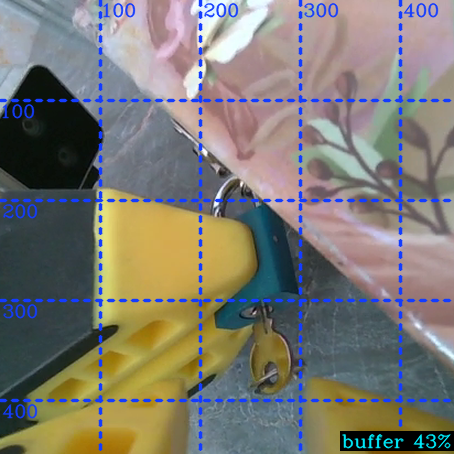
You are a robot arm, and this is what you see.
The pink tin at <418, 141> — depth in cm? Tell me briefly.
Estimated at 5.5 centimetres.

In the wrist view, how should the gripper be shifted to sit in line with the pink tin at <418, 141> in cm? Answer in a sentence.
Correction is 2.2 centimetres to the right and 5.9 centimetres up.

